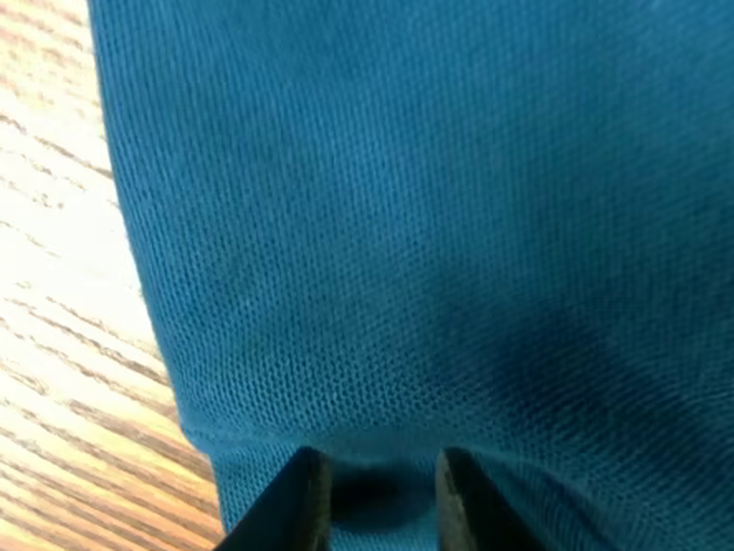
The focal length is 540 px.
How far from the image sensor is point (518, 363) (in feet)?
0.297

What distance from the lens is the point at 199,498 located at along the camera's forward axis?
11.5 centimetres

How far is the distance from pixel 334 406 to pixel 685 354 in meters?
0.060

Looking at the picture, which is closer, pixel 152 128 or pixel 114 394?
pixel 152 128

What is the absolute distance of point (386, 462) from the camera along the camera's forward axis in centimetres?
9.9

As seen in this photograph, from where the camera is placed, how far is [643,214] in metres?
0.081

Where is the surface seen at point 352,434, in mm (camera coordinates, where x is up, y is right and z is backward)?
(-28, -2, -95)

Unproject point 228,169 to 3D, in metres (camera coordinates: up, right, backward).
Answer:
(0.017, -0.022, -0.085)

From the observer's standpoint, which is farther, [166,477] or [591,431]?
[166,477]

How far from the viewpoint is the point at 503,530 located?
0.062 metres

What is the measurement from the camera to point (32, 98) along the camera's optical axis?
0.289ft

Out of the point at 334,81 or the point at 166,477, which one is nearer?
the point at 334,81

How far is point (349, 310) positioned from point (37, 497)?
3.35 inches

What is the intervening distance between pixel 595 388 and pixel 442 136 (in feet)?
0.164

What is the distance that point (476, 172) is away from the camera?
0.082 meters

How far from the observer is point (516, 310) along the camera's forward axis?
8.9 centimetres

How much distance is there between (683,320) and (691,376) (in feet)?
0.035

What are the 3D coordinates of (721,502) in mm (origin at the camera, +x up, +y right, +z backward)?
(-41, 65, -94)

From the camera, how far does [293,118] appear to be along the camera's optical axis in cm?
8.2
